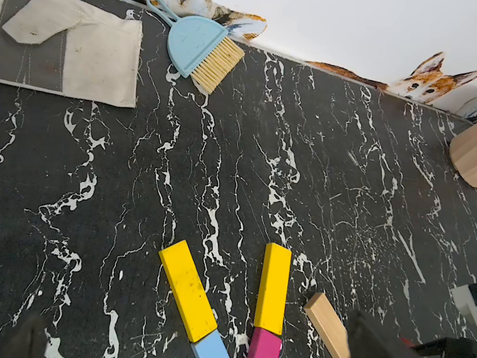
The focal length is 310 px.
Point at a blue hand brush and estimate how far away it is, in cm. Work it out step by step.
Pixel: (204, 53)
Edges: (146, 0), (227, 73)
Size in the image = sqrt((227 - 146)^2 + (73 - 0)^2) = 109 px
Physical size: about 15.4 cm
Distance from the camera = focal length * physical size / size in the image = 310 * 15.4 / 109 = 43.8 cm
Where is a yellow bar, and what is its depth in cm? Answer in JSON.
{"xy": [188, 291], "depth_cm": 31.8}
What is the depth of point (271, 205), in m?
0.411
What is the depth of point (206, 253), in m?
0.355
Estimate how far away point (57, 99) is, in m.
0.351
